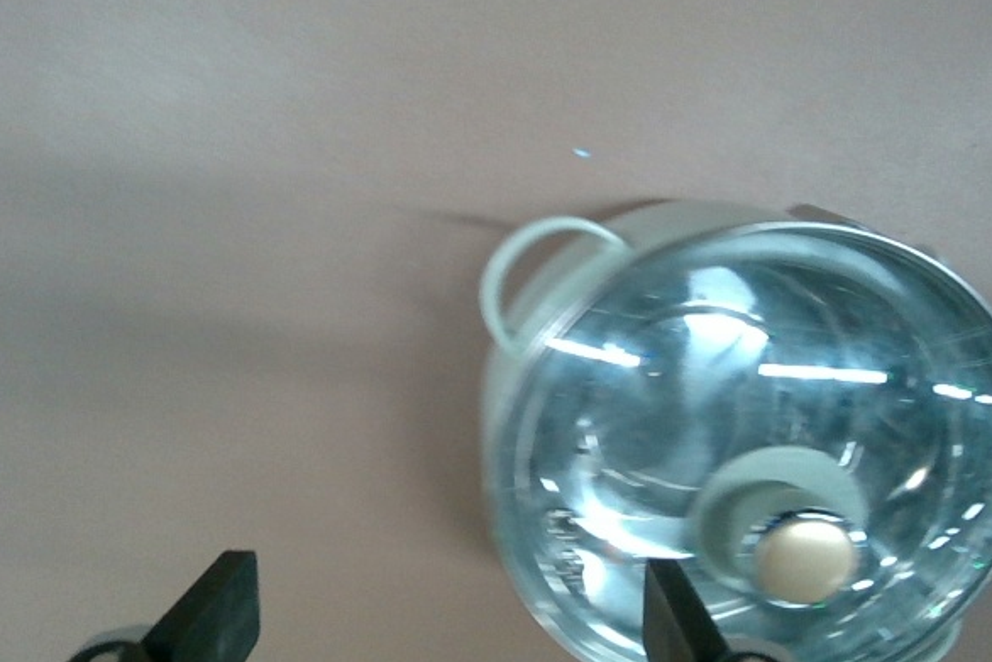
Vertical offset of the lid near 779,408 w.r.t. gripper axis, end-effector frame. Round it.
In the gripper frame, the vertical correction needed to align with the lid near 779,408 is 1 cm up.
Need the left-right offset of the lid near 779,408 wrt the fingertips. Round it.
The TCP must translate sideways to align with the lid near 779,408, by 16 cm right.
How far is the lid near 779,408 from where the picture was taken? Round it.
Along the camera's viewing axis, the lid near 779,408 is 35 cm out.
